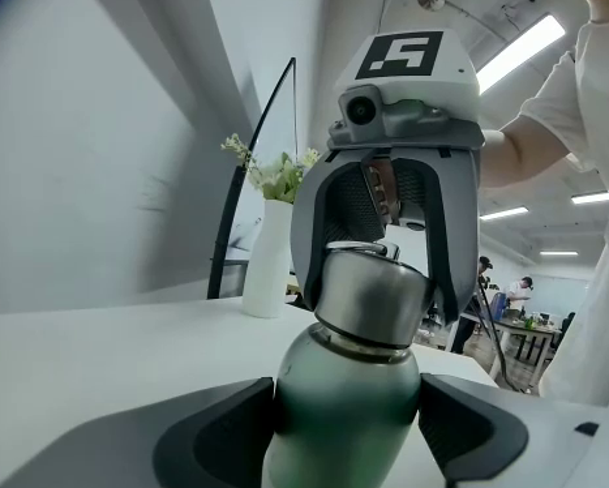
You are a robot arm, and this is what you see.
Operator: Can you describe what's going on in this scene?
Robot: Two grippers are working on a green bottle with a silver lid, one around the body and the other at the top. Behind them is a white surface with a white vase of greenery and pale flowers next to a dark-edged screen or panel. Further back, people stand near tables in a bright room with ceiling lights.
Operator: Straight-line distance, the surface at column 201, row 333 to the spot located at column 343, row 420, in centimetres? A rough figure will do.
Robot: About 27 centimetres
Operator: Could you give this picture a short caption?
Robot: Two grippers handling a bottle
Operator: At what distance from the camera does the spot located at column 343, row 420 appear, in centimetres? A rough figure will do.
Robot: About 6 centimetres
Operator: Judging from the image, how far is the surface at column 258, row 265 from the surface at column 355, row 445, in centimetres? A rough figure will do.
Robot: About 36 centimetres
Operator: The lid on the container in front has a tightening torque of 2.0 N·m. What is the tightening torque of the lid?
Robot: The lid's tightening torque is 2.0 N·m.
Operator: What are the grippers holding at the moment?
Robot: A bottle and its silver lid
